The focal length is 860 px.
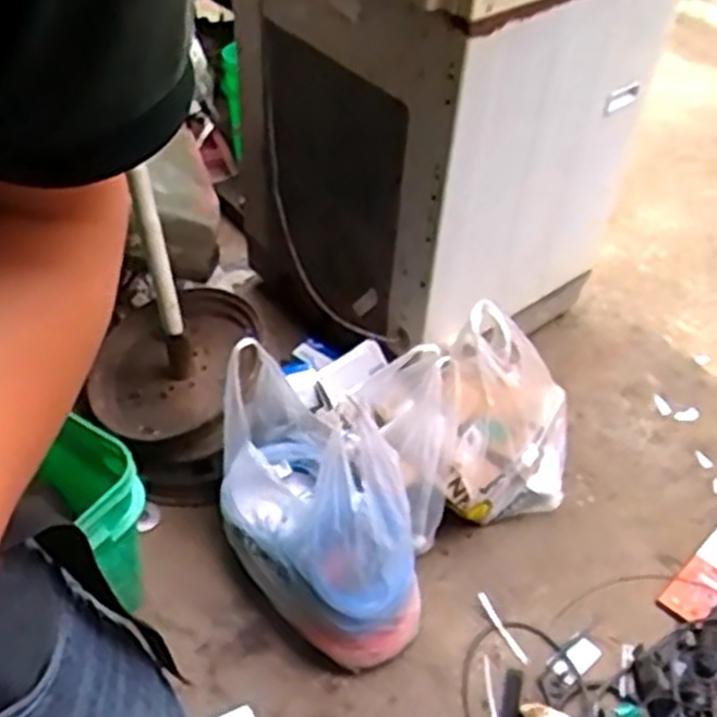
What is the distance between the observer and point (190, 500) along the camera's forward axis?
1525 millimetres

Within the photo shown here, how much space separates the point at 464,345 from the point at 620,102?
506mm

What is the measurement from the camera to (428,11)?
4.184 ft

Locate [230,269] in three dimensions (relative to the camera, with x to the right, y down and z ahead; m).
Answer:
(-0.293, -0.202, 1.995)

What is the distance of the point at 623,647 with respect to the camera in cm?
132.0

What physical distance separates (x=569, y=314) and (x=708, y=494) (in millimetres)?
548

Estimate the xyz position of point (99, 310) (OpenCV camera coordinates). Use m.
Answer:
(-0.111, -0.021, 0.374)

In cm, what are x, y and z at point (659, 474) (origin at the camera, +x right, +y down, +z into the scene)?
(56.2, 21.6, 158.6)

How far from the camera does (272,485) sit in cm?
127.8

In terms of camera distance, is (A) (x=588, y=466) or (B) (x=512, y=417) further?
(A) (x=588, y=466)

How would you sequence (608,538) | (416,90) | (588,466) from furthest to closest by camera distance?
(588,466) → (608,538) → (416,90)

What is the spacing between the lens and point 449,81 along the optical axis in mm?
1267

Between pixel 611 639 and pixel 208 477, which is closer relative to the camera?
pixel 611 639

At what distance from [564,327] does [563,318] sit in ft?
0.08

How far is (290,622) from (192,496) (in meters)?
0.32

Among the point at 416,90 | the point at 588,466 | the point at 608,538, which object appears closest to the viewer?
the point at 416,90

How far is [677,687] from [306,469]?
0.66 metres

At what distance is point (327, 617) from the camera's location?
124.3 cm

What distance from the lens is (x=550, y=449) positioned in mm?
1570

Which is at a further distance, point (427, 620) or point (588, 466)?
point (588, 466)

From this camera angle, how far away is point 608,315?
6.178ft

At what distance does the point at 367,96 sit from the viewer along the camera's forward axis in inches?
54.23

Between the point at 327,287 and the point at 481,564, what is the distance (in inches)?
23.49
